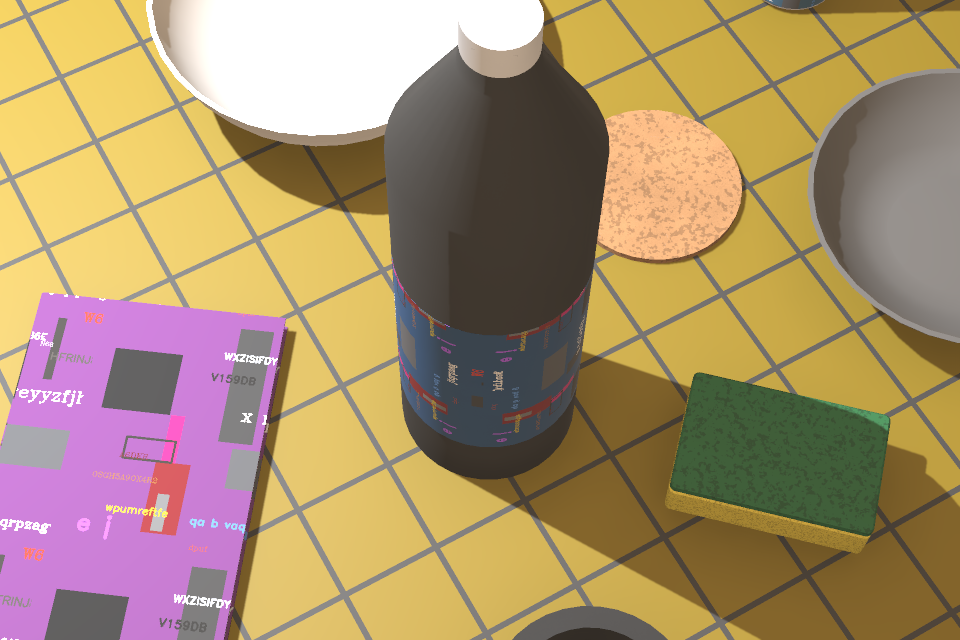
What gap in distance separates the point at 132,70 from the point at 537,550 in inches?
14.41

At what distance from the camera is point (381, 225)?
0.908m

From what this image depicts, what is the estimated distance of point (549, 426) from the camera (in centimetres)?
80.8

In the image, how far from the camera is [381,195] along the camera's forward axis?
917mm

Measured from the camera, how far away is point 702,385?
831mm

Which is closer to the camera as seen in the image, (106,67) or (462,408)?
(462,408)

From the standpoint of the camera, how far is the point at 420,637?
0.800 m

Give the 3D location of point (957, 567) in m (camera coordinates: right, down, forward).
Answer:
(0.233, 0.121, 0.819)

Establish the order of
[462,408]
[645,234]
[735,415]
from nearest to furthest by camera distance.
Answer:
[462,408] → [735,415] → [645,234]

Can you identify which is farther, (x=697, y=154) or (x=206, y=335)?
(x=697, y=154)

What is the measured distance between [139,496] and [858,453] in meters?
0.351

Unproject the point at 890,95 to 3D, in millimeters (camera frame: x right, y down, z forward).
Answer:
(223, -122, 913)

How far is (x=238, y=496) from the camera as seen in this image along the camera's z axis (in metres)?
0.821

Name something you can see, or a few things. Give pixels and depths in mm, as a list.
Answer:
- sponge (779, 462): 812 mm
- coaster (666, 187): 917 mm

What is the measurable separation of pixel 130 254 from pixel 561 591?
294 mm

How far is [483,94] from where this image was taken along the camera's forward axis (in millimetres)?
601

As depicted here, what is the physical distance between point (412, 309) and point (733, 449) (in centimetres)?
19.3

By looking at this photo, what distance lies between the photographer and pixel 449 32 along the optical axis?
37.15 inches
